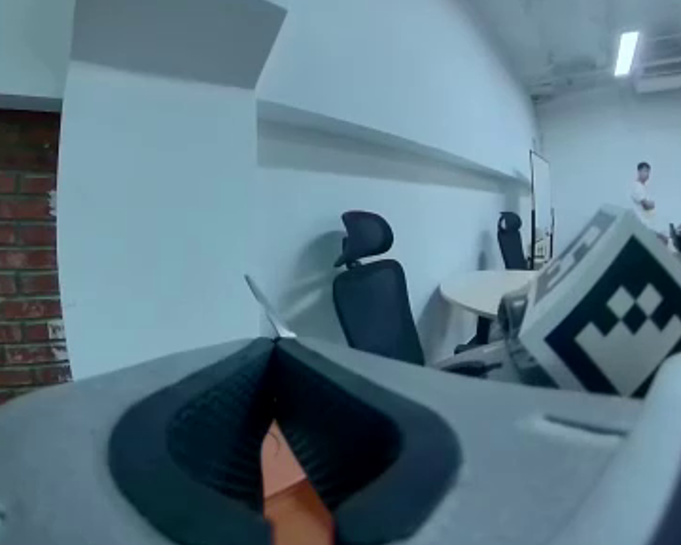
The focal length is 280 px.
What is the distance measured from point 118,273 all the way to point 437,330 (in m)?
1.812

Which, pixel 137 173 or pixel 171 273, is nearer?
pixel 137 173

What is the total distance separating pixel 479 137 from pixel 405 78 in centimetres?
95.0

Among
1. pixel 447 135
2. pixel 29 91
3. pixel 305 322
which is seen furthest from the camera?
pixel 447 135

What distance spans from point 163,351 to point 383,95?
1088mm

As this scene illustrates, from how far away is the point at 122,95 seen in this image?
14.14 inches

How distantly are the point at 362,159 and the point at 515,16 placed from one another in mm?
2763

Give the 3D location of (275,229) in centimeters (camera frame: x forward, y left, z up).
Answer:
(88.5, 20.6, 13.2)

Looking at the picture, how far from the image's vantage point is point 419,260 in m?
1.566

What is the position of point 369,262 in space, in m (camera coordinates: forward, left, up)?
(1.200, -0.121, 0.041)

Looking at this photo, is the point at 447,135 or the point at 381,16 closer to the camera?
the point at 381,16

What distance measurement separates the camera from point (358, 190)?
1144 millimetres

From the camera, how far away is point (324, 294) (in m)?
1.087

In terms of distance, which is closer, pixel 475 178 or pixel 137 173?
pixel 137 173

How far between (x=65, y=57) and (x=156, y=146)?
11.10 inches

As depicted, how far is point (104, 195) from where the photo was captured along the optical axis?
387 millimetres

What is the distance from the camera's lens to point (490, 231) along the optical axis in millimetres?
2483

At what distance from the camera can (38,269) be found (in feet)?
1.440

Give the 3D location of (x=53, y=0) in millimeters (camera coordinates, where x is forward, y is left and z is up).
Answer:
(215, 559, 522)

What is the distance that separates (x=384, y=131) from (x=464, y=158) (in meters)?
0.819

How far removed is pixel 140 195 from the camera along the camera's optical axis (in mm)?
434

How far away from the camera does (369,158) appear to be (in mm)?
1172

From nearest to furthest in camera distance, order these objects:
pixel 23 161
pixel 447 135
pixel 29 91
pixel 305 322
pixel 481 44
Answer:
pixel 29 91, pixel 23 161, pixel 305 322, pixel 447 135, pixel 481 44
